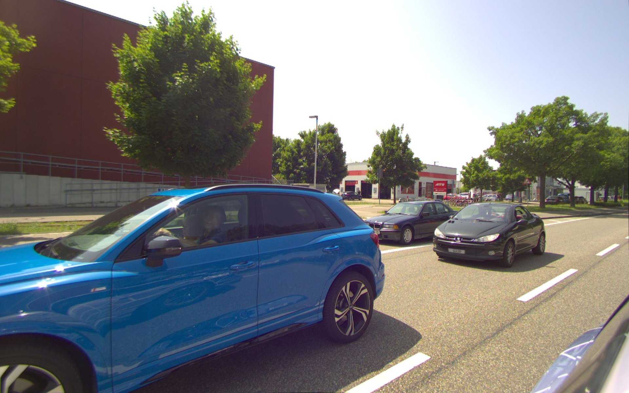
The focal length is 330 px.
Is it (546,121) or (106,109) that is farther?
(546,121)

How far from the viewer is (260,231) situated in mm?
4051

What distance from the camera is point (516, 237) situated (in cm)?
735

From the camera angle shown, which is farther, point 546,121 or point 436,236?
point 546,121

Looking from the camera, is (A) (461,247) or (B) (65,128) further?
(B) (65,128)

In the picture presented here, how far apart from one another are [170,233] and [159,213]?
1500mm

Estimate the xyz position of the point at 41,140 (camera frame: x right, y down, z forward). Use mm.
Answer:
(-15950, -2962, 19317)

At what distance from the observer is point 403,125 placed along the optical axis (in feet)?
113

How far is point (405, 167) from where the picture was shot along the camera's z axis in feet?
114

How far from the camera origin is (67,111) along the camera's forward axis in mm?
20096

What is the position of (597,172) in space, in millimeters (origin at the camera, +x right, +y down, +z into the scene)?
(34230, -2387, 38784)

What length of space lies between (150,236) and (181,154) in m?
8.58

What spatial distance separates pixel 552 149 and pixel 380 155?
1591 cm

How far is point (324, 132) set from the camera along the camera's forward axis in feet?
129

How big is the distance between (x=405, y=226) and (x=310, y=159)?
27855mm

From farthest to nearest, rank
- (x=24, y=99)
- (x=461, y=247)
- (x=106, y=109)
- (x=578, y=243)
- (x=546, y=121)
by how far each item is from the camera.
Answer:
(x=546, y=121)
(x=106, y=109)
(x=24, y=99)
(x=578, y=243)
(x=461, y=247)

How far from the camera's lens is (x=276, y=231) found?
3965mm

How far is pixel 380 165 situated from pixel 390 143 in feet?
11.9

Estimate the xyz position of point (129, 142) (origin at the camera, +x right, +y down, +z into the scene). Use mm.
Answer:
(-6240, -1662, 11243)

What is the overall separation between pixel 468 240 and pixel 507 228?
85 centimetres

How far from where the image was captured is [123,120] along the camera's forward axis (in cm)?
1143

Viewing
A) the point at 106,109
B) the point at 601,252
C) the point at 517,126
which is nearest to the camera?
the point at 601,252

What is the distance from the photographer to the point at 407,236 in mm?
10212
